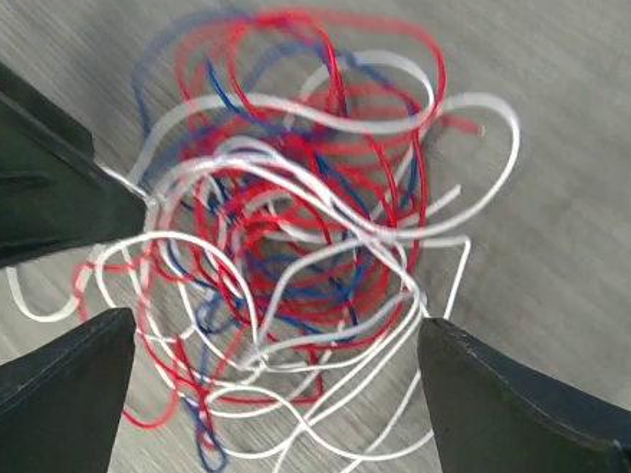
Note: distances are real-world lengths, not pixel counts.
distance from the point at (x=408, y=0) to the point at (x=536, y=6) is roughly 0.045 m
Judging by eye, the point at (x=423, y=272) is 0.213 m from the camera.
The point at (x=10, y=380) appears at a camera distance of 0.092 m.
Seen from the camera, the point at (x=408, y=0) lies at a depth of 0.219 m.
